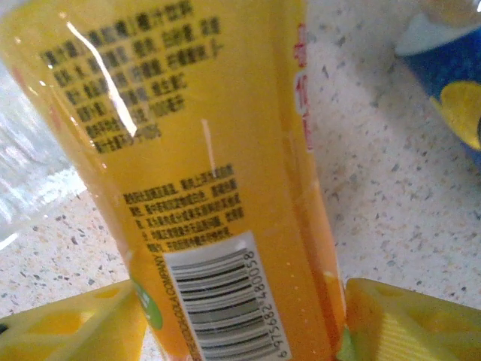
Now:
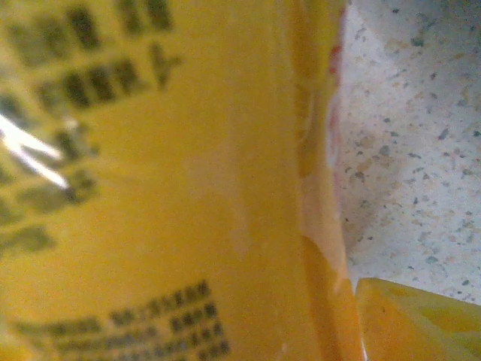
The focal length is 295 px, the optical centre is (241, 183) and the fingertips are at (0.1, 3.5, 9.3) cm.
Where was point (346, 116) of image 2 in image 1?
[325, 152]
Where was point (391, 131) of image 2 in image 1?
[357, 164]
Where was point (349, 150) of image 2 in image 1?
[327, 176]
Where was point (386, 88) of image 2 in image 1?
[353, 134]
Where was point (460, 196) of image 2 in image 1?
[410, 214]
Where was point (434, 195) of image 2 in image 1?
[390, 212]
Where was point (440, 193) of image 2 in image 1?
[395, 211]
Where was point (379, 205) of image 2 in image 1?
[350, 218]
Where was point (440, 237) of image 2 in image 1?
[397, 245]
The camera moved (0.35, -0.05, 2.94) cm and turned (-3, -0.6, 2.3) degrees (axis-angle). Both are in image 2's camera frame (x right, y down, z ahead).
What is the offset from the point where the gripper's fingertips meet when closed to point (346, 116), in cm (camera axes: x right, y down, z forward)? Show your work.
Match in image 1: (325, 152)
Lens distortion: small
With the camera's turn undone = (325, 152) rotated by (3, 0.6, -2.3) degrees = (327, 133)
Shift in x = 327 - 346 = -19 px
Pixels from centre = 327 - 241 = 86 px
Depth = (focal length * move right - pixels from centre * move ahead) / shift = (295 * 0.35 - 86 * 2.94) / (-19) = (103.25 - 252.84) / (-19) = -149.59 / (-19) = 7.9 cm
Right of the camera = (x - centre x) * depth / focal length = (346 - 241) * 7.9 / 295 = 2.8 cm
Down from the camera = (y - centre y) * depth / focal length = (116 - 183) * 7.9 / 295 = -1.8 cm
Offset = (right, down, depth) - fingertips = (2.8, -1.8, 7.9) - (0.1, 3.5, 9.3) = (2.7, -5.3, -1.4) cm
Between the fingers? no
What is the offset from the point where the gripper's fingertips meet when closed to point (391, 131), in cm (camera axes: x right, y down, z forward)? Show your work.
Match in image 1: (357, 164)
Lens distortion: small
With the camera's turn undone = (357, 164) rotated by (3, 0.6, -2.3) degrees = (360, 144)
Shift in x = 360 - 391 = -31 px
Pixels from centre = 360 - 241 = 119 px
Depth = (focal length * move right - pixels from centre * move ahead) / shift = (295 * 0.35 - 119 * 2.94) / (-31) = (103.25 - 349.86) / (-31) = -246.61 / (-31) = 8.0 cm
Right of the camera = (x - centre x) * depth / focal length = (391 - 241) * 8.0 / 295 = 4.1 cm
Down from the camera = (y - centre y) * depth / focal length = (131 - 183) * 8.0 / 295 = -1.4 cm
Offset = (right, down, depth) - fingertips = (4.1, -1.4, 8.0) - (0.1, 3.5, 9.3) = (4.0, -4.9, -1.3) cm
Between the fingers? no
